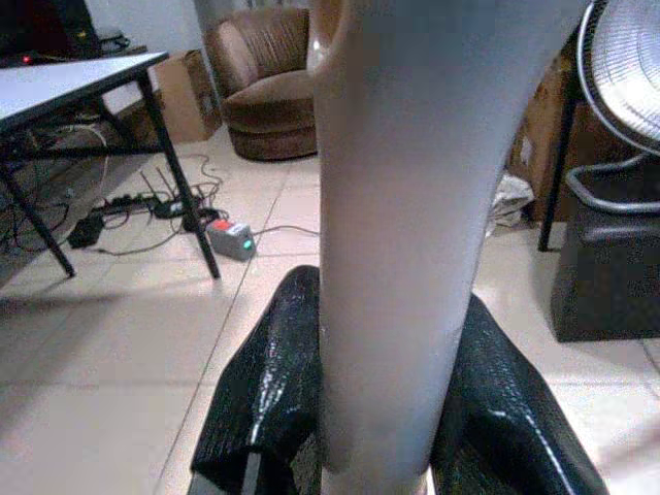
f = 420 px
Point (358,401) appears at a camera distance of 6.1 centimeters.
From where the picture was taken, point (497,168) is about 5.5 centimeters away.
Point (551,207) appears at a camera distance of 111.8 centimeters.
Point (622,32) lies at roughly 75.8 centimeters from the camera.
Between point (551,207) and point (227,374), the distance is 121.7 centimeters.
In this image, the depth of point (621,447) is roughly 75.2 centimeters.
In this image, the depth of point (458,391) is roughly 6.1 centimeters.
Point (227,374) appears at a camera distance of 6.4 centimeters.
